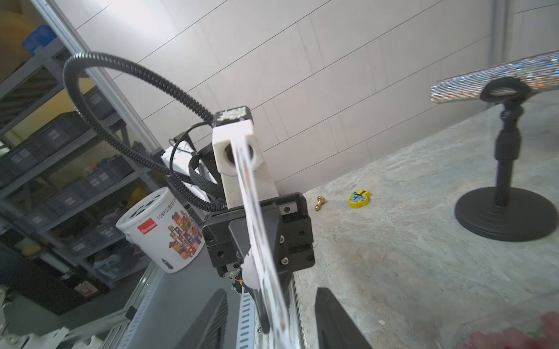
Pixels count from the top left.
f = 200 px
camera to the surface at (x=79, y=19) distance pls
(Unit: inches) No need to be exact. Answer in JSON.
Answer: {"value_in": 20}
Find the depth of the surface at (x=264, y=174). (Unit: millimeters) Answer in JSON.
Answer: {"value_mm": 181}
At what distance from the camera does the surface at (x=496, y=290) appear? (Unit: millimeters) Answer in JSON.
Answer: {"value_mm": 272}
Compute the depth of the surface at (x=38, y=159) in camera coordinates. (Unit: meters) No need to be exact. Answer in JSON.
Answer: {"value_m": 1.73}
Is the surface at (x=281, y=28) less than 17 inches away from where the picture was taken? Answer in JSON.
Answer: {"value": false}
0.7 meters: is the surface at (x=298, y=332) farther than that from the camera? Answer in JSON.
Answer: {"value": false}
